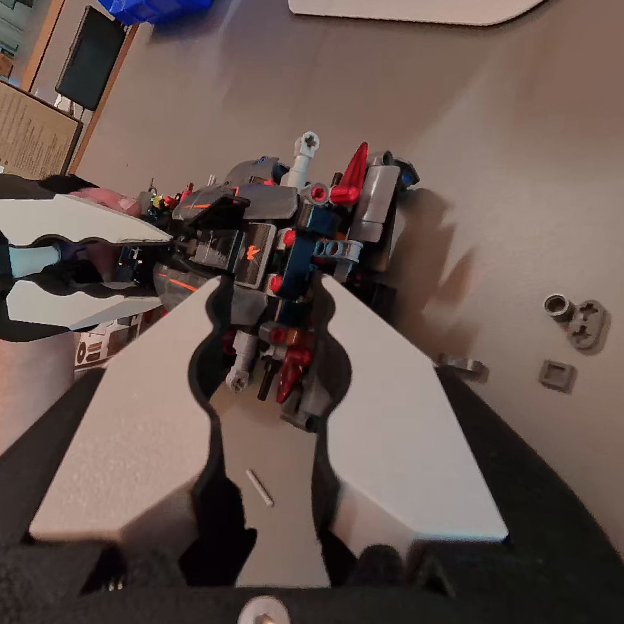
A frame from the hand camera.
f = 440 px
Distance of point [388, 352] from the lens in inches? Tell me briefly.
Somewhere near 3.9 inches.
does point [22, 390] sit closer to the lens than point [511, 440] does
no
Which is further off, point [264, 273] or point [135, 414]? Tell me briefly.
Farther: point [264, 273]
